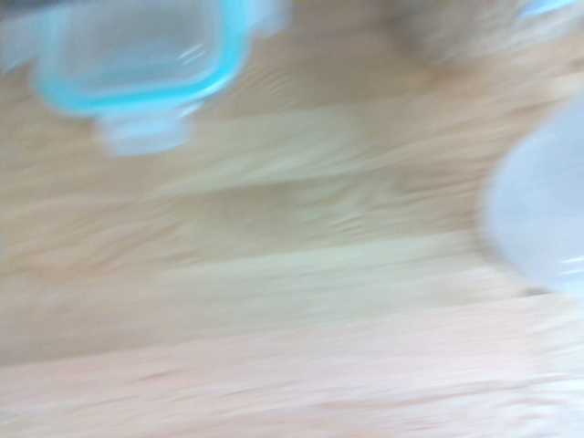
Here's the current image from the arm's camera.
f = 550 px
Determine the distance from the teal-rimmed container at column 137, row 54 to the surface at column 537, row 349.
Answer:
~332 millimetres.
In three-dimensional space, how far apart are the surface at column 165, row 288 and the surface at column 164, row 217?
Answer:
~48 millimetres.
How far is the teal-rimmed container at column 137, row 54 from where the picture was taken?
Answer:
~385 millimetres.
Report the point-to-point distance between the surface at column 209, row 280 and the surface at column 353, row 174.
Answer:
~121 millimetres.
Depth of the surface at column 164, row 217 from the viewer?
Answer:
~380 millimetres.
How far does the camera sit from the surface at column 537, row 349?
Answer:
~362 millimetres.
